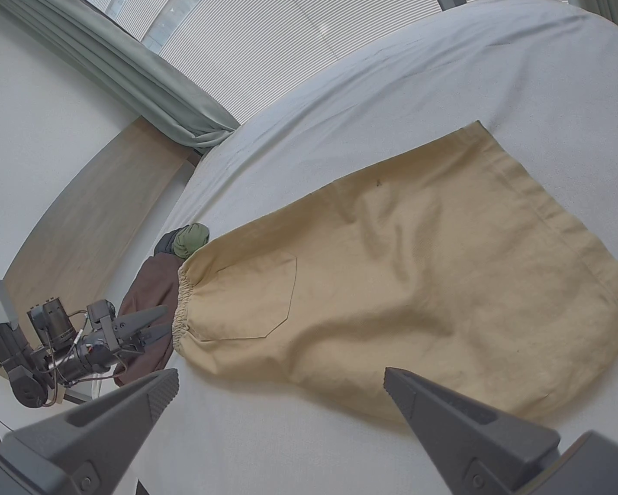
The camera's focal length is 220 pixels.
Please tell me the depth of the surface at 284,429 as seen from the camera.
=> 17.0 centimeters
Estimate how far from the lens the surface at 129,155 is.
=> 90.0 centimeters
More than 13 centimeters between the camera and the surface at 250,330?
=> yep
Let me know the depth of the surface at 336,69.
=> 76.1 centimeters
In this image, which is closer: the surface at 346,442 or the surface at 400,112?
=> the surface at 346,442
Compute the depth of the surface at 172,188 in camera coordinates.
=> 113.7 centimeters
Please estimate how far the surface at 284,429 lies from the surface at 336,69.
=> 106.0 centimeters
